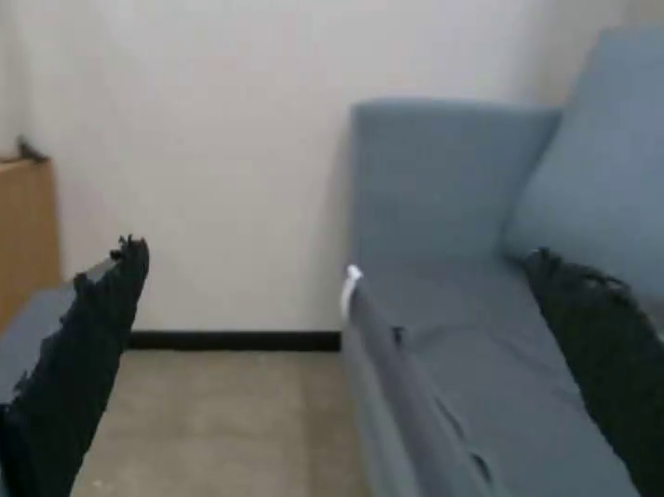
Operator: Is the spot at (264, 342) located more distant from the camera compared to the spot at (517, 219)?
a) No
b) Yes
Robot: b
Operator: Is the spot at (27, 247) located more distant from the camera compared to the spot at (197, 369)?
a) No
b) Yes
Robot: a
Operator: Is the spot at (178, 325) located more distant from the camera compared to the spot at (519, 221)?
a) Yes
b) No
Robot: a
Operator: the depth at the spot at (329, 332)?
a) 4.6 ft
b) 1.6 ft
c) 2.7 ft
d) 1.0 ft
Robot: a
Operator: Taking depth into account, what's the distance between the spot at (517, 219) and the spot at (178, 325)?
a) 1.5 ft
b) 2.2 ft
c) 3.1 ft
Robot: c
